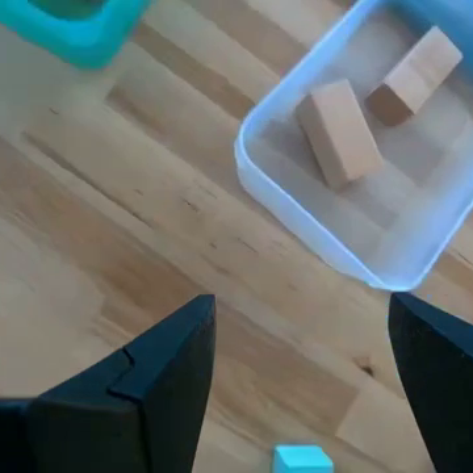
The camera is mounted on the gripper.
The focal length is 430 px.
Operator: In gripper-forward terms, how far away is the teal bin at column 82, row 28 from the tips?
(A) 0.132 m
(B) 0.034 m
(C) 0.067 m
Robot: (A)
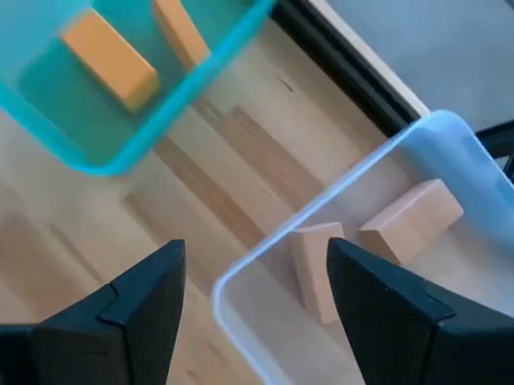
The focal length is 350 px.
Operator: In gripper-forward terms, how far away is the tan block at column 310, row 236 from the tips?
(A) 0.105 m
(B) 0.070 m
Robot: (A)
